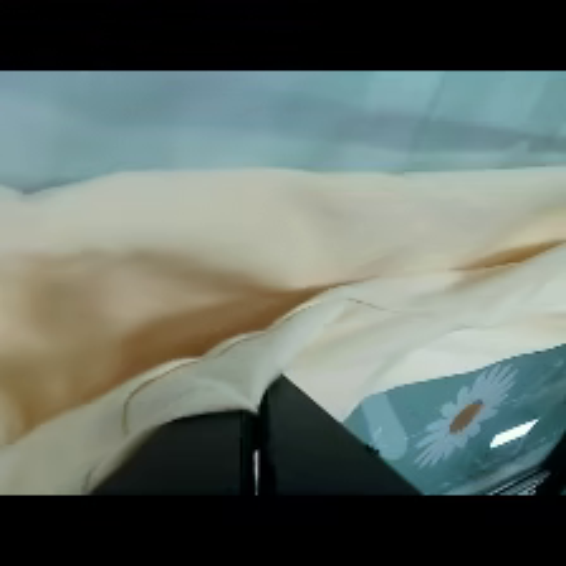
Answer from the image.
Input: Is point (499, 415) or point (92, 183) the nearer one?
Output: point (92, 183)
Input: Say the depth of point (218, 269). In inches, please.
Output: 9.6
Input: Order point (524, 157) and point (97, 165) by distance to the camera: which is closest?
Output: point (97, 165)
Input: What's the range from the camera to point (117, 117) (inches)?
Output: 7.4
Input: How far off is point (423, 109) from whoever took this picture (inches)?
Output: 10.5
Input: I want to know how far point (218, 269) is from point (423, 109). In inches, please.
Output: 4.5
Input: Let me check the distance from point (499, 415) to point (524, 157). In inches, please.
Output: 12.9
